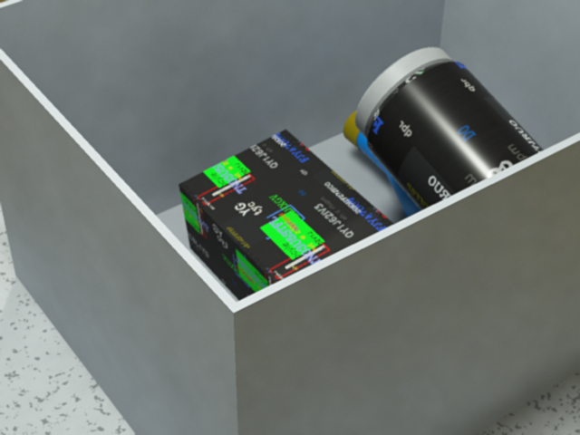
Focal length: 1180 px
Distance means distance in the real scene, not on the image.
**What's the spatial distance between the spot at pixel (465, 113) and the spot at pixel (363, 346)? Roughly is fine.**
Roughly 20 cm.

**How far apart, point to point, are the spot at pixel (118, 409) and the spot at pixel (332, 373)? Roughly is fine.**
Around 21 cm.

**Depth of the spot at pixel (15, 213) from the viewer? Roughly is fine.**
Its depth is about 79 cm.

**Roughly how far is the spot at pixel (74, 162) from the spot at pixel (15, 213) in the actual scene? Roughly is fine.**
I'd say 17 cm.

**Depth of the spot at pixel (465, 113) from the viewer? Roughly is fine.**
75 cm, roughly.

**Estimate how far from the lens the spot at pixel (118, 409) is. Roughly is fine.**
That's 77 cm.

